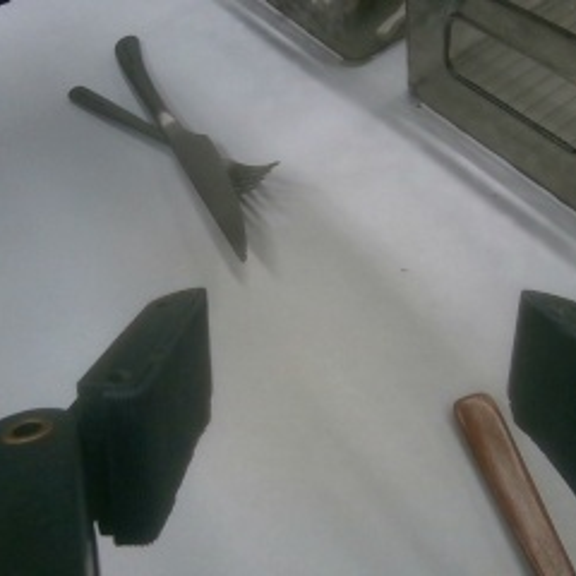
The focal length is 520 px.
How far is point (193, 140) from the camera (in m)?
0.286
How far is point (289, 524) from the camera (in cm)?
18.7
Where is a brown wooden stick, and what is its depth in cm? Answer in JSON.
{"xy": [478, 414], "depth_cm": 18.7}
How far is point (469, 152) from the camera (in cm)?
26.1
